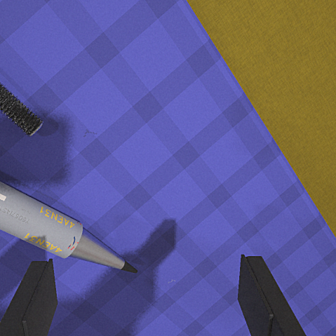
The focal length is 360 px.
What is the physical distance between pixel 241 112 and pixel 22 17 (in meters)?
0.092

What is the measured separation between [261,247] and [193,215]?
0.046 m

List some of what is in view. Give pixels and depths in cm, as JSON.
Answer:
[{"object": "marker", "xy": [12, 211], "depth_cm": 12.4}]

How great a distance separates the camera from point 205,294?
0.186m

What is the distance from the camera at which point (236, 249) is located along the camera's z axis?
18.2 cm

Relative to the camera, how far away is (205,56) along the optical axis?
5.58 inches

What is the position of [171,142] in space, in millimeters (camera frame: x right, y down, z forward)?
(1, -11, 150)

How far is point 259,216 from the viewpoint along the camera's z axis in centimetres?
17.9

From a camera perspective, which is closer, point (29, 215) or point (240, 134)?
point (29, 215)

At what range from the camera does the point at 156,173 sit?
6.01 inches

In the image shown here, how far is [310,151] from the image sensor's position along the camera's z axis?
1.092 metres

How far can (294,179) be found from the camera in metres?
0.177

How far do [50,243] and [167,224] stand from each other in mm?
54

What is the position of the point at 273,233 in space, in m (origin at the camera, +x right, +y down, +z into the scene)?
(0.054, 0.033, 0.186)

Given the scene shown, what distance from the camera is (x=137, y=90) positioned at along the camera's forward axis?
0.138 meters

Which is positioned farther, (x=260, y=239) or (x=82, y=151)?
(x=260, y=239)

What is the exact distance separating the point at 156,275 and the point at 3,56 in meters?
0.115
